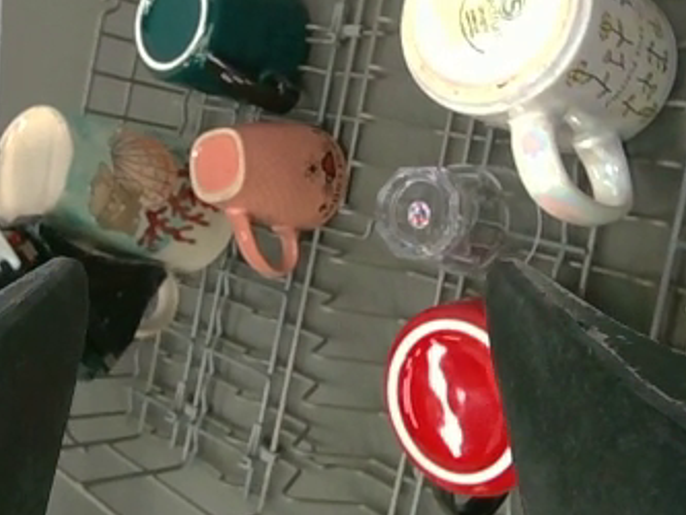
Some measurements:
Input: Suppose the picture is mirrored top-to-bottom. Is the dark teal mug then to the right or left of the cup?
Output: left
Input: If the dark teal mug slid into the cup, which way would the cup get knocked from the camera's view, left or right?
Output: right
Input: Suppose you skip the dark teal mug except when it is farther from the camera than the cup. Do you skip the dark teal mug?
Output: no
